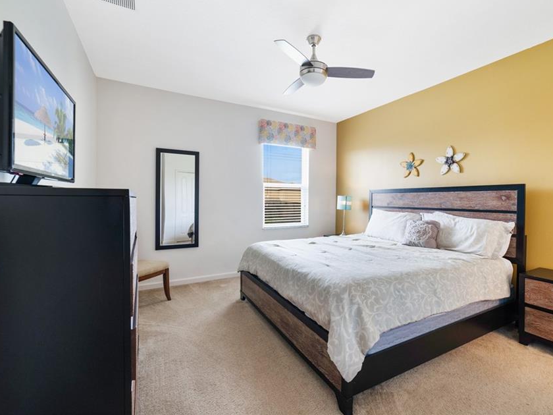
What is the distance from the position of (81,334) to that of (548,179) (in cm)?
357

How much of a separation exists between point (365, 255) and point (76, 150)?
108 inches

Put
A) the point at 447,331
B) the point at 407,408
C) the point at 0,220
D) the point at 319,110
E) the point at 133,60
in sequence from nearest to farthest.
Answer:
the point at 0,220, the point at 407,408, the point at 447,331, the point at 133,60, the point at 319,110

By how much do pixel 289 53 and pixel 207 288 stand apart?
10.1ft

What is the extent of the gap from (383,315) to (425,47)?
2.51 m

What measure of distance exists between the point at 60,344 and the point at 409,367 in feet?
6.44

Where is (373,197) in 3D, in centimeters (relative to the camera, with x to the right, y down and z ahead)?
(159, -16, 419)

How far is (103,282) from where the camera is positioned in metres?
0.90

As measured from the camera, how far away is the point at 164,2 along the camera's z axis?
82.0 inches

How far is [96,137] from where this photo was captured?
3.45 meters

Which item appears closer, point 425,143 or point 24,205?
point 24,205

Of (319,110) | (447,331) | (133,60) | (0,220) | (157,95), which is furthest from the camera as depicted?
(319,110)

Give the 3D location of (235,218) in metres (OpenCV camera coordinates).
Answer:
(-0.63, 0.17, 4.31)

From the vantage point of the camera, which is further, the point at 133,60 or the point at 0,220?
the point at 133,60

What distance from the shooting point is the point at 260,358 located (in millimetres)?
2154

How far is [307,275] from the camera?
2.01m

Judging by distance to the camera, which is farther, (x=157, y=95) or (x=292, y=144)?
(x=292, y=144)

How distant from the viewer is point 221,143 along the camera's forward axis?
4.14 m

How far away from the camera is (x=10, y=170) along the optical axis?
93 centimetres

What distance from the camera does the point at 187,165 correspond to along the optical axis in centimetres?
393

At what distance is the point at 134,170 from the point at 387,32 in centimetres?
337

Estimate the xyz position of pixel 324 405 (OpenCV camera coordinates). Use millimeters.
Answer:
(307, 1219, 1650)

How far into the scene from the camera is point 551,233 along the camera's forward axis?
2302mm
